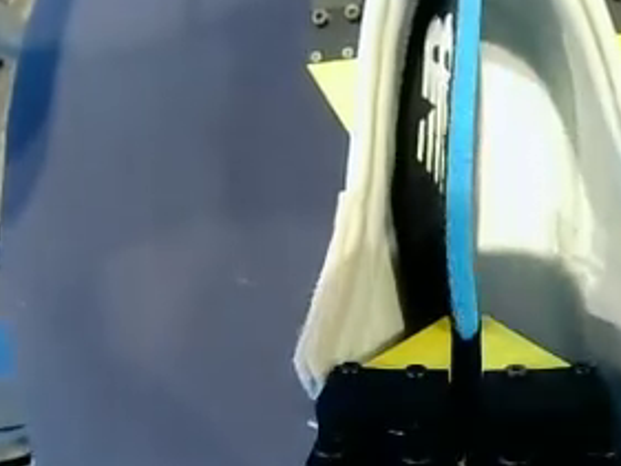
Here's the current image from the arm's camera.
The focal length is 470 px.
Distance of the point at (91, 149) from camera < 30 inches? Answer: yes
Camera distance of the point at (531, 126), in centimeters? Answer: The point at (531, 126) sits about 12.0 centimeters away.
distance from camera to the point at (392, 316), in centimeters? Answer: 12.0 centimeters.
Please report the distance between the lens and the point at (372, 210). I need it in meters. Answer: Somewhere near 0.108 meters.
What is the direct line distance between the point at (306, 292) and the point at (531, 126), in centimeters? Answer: Somewhere around 12.1 centimeters.
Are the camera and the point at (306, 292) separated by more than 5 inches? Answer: yes
